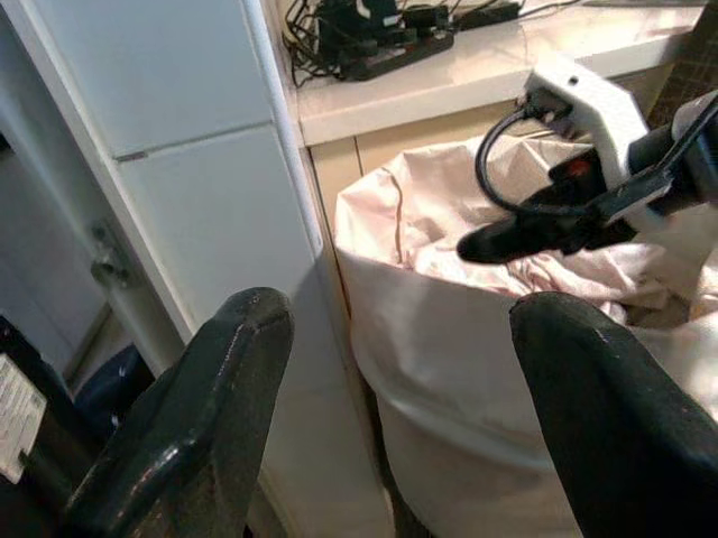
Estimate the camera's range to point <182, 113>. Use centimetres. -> 30.8 centimetres
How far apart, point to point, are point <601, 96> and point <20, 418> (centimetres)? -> 36.7 centimetres
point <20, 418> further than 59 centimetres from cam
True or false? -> false
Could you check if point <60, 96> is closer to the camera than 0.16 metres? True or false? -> false
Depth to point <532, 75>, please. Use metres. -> 0.254 metres
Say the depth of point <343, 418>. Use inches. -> 20.3 inches
